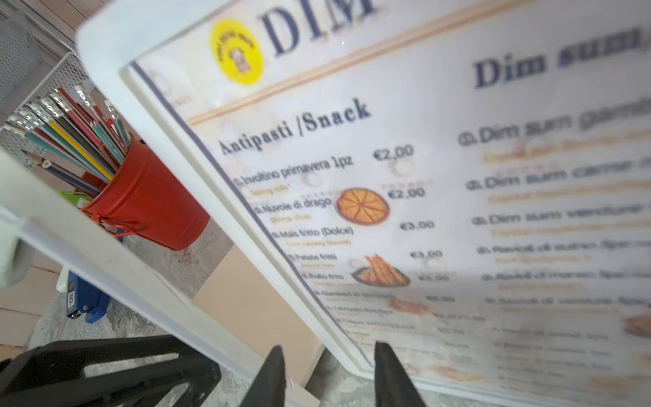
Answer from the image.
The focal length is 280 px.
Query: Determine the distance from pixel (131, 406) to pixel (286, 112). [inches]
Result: 5.7 in.
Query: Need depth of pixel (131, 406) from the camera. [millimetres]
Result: 131 mm.
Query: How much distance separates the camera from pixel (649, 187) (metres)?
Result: 0.061 m.
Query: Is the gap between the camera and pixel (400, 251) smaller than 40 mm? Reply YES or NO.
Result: NO.
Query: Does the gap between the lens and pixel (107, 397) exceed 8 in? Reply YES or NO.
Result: NO.
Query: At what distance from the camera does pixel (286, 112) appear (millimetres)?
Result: 72 mm.
